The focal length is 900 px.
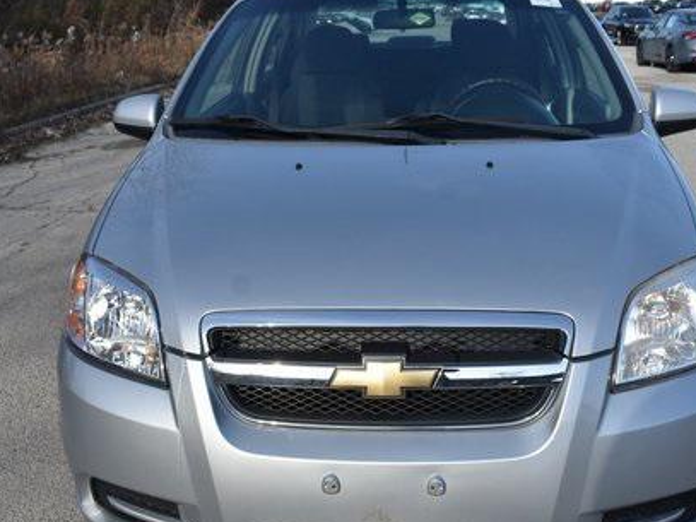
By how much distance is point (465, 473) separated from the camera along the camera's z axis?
208cm

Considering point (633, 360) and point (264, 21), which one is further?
point (264, 21)

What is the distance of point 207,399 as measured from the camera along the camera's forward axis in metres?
2.19

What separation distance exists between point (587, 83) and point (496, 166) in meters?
0.95

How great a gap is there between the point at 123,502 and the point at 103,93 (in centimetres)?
1380

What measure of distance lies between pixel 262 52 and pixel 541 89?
1.22 metres

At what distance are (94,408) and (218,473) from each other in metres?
0.41

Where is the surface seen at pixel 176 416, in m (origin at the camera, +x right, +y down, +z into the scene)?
(-0.42, 0.38, 2.20)

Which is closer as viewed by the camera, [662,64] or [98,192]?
[98,192]

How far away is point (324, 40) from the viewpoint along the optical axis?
12.7 feet

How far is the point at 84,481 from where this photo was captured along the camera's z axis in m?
2.44

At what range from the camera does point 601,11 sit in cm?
5557

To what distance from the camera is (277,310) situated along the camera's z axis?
86.9 inches

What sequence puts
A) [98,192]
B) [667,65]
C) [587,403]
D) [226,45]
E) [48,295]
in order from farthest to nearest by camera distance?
[667,65] > [98,192] > [48,295] > [226,45] > [587,403]

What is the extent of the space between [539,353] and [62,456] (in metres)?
2.09

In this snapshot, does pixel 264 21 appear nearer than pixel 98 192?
Yes

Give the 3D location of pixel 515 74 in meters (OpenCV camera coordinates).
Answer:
(0.67, -0.74, 3.63)

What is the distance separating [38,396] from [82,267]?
1666 millimetres

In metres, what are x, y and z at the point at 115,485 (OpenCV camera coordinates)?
(-0.61, 0.59, 2.35)

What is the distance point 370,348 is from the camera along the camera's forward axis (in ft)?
7.15

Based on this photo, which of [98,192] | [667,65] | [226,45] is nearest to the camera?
[226,45]

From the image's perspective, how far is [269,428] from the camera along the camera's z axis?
7.14 ft

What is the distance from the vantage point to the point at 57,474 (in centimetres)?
333
